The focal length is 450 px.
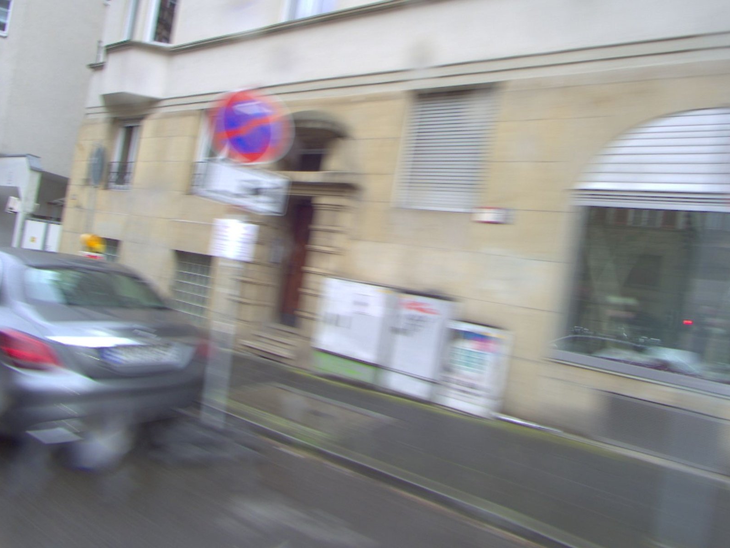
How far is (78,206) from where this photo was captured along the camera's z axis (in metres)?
11.8

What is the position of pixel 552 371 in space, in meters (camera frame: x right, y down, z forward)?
(2.29, 1.14, 5.44)

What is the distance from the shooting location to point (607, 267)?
5551 millimetres

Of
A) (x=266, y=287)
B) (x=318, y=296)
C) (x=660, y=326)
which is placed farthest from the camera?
(x=266, y=287)

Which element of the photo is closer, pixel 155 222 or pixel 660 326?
pixel 660 326

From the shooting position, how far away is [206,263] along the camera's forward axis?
30.8 feet

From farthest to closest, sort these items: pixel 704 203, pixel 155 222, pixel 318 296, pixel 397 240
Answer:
pixel 155 222
pixel 318 296
pixel 397 240
pixel 704 203

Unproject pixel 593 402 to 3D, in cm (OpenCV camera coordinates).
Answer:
(265, 143, 516)

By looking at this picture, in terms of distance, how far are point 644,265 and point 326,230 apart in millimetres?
4443

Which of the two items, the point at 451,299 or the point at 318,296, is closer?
the point at 451,299

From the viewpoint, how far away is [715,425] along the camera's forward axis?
460cm

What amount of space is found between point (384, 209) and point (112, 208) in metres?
7.57

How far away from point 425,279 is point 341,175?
2.10 metres

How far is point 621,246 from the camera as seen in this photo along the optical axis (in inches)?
216

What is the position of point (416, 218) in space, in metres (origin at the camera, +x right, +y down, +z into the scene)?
(0.76, -0.78, 6.64)

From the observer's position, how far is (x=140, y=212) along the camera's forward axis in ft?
33.9

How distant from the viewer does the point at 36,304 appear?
11.0 ft

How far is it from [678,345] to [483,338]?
2216mm

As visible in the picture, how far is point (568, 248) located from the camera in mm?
5486

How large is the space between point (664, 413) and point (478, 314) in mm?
2288

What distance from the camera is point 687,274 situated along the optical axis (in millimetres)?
5236

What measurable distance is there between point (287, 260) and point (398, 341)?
3361 millimetres

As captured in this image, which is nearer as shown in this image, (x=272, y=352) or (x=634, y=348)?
(x=634, y=348)
